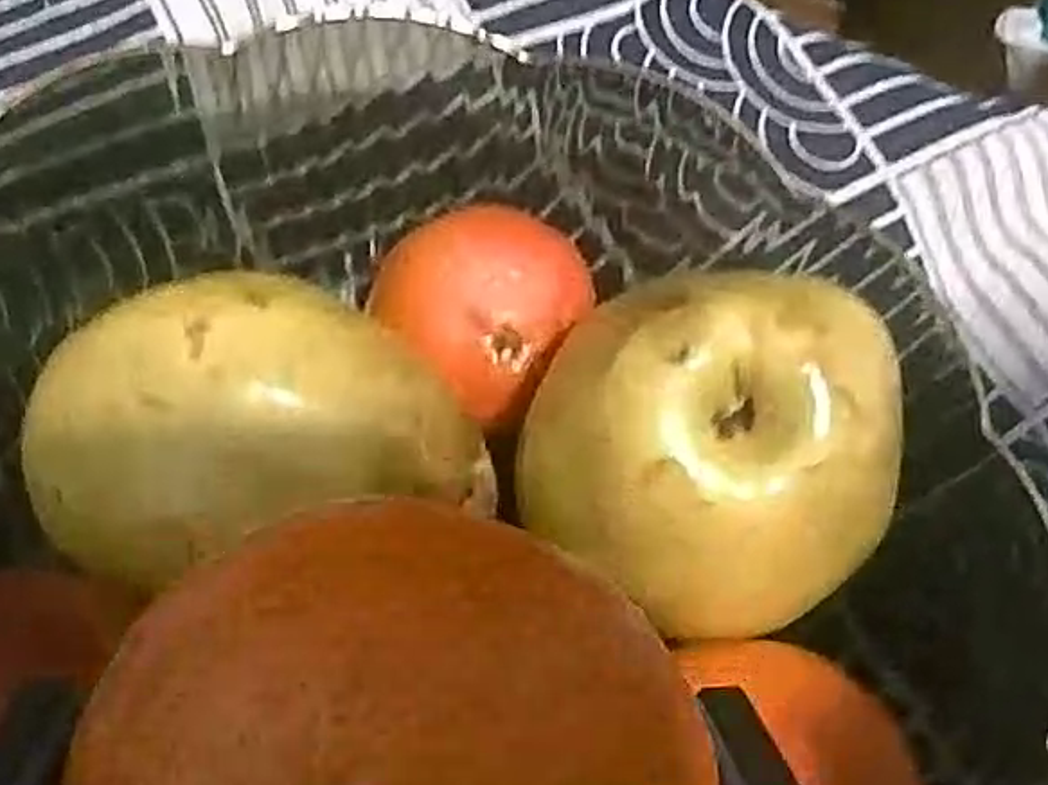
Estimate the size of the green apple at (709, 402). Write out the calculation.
Actual size: about 5.8 cm
Endpoints: (709, 272), (709, 636)
Size in the image = 636 - 272 = 364 px
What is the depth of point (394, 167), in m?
0.250
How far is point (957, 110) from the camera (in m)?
0.258
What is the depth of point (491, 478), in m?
0.186
